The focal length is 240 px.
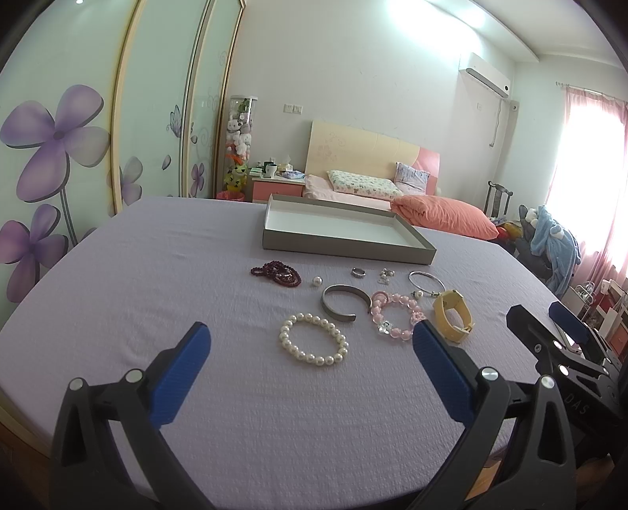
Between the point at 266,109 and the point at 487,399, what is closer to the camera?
the point at 487,399

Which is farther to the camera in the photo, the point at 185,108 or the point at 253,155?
the point at 253,155

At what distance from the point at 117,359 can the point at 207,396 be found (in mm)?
102

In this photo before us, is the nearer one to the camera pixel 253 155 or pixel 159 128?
pixel 159 128

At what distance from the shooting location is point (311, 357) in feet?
0.714

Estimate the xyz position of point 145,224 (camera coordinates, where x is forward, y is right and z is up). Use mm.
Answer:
(399, -337, 62)

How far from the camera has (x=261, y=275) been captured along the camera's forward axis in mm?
328

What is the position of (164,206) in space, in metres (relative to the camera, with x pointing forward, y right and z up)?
(0.487, -0.351, 0.115)

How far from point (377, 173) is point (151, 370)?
2574 millimetres

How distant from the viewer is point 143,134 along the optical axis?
0.807 metres

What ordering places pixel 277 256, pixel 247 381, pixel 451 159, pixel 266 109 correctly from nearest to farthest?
pixel 247 381
pixel 277 256
pixel 266 109
pixel 451 159

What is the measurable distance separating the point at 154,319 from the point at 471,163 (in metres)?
3.409

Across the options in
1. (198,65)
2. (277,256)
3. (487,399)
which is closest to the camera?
(487,399)

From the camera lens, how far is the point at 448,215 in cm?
136.9

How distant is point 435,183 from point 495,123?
143.8 cm

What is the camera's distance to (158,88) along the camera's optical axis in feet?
2.596

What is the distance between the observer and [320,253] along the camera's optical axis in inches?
16.14

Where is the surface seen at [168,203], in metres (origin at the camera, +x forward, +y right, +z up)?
(0.506, -0.353, 0.127)

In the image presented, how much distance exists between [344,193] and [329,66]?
1336mm

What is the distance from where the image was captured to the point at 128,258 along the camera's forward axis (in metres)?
0.296

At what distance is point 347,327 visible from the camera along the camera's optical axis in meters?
0.271

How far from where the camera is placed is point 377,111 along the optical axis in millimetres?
2124

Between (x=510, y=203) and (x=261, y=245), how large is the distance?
3.333 meters
